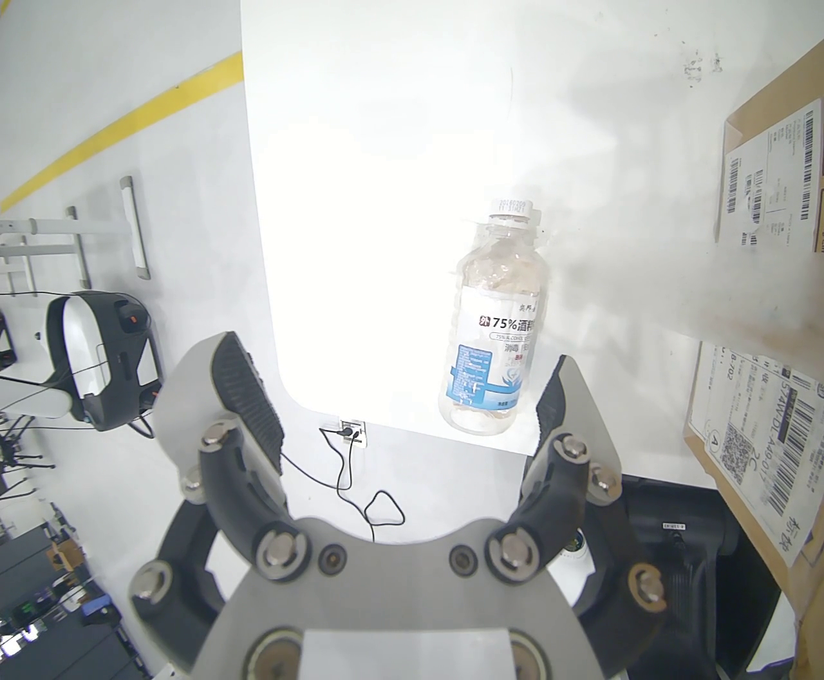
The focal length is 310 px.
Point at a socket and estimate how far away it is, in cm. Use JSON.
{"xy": [362, 440], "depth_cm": 114.1}
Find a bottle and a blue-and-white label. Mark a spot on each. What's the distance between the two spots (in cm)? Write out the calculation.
Bottle: at (502, 277), depth ≈ 21.2 cm
Blue-and-white label: at (496, 324), depth ≈ 21.9 cm
Offset across the image ≈ 3.3 cm
Depth offset = 21.9 - 21.2 = 0.7 cm
Total distance = √(offset across the image² + depth offset²) = √(3.3² + 0.7²) = 3.4 cm
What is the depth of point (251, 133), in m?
0.328
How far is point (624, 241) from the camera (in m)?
0.223
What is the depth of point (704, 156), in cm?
19.0
